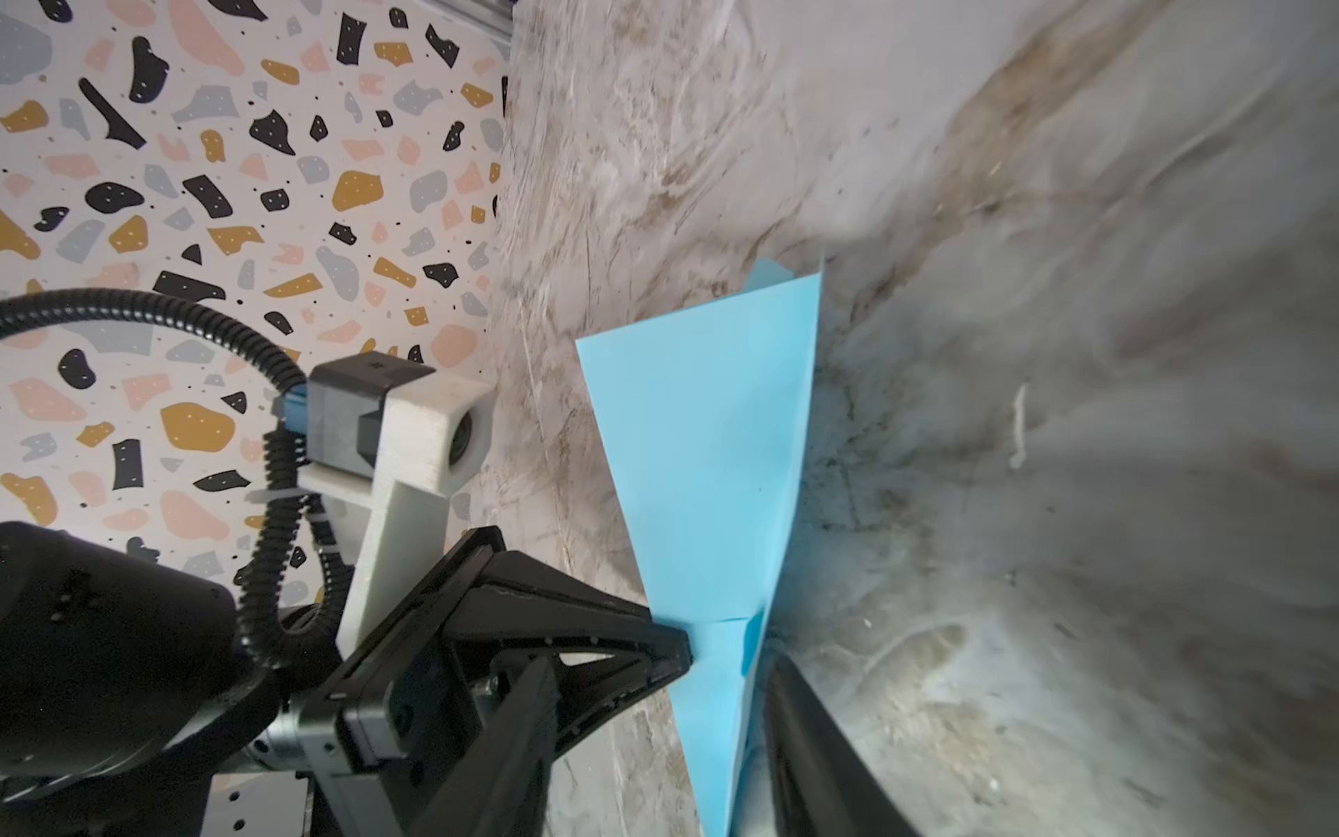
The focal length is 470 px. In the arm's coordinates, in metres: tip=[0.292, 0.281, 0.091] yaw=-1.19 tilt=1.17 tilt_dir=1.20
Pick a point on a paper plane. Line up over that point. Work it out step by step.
Paper plane: at (703, 448)
Going straight down, the gripper lands at: (883, 636)
Offset right in the image: about -0.017 m
Offset up in the image: about 0.049 m
Image right, in the arm's axes = (cos(yaw), sin(yaw)) = (cos(-1.19), sin(-1.19)) = (0.372, -0.928)
Image up, in the arm's axes = (-sin(yaw), cos(yaw)) = (0.928, 0.372)
Move = offset right * image right + offset up * image up = -0.017 * (0.372, -0.928) + 0.049 * (0.928, 0.372) = (0.039, 0.034) m
Goal = tip + move = (0.292, 0.281) + (0.039, 0.034) = (0.331, 0.315) m
Distance to move = sqrt(0.039^2 + 0.034^2) = 0.052 m
Lined up already (within 0.02 m)? 0.052 >= 0.02, so no
